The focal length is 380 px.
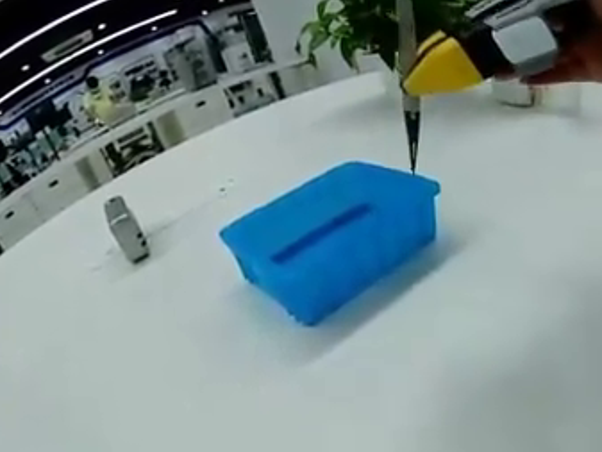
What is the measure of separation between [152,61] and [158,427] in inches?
217.76

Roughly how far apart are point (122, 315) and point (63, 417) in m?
0.134

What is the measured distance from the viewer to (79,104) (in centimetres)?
447.8

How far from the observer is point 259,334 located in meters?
0.285

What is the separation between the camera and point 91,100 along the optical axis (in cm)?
453.3

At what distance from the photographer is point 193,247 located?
1.468 ft

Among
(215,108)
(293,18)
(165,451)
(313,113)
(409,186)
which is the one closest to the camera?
(165,451)

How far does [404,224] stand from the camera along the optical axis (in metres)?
0.301

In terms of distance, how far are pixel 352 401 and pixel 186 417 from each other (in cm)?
11.7

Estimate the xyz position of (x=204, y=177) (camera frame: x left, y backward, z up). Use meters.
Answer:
(0.175, -0.682, 0.094)

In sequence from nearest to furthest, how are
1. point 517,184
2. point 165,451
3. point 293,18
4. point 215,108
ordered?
point 165,451
point 517,184
point 215,108
point 293,18

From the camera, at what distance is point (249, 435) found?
206 millimetres

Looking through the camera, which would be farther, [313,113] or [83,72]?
[83,72]

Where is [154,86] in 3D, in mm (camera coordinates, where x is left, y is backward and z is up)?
(1955, -4785, 2060)

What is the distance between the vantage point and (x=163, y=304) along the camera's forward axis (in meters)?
0.359

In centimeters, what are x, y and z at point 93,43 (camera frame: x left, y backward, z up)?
(275.1, -433.0, 278.3)

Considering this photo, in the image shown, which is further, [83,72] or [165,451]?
[83,72]

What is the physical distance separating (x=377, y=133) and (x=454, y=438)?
55.0 centimetres

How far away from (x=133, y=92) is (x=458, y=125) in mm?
5152

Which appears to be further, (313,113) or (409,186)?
(313,113)

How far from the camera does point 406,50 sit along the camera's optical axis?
210mm

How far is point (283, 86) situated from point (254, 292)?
370.0 cm

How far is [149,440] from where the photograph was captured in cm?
21.6
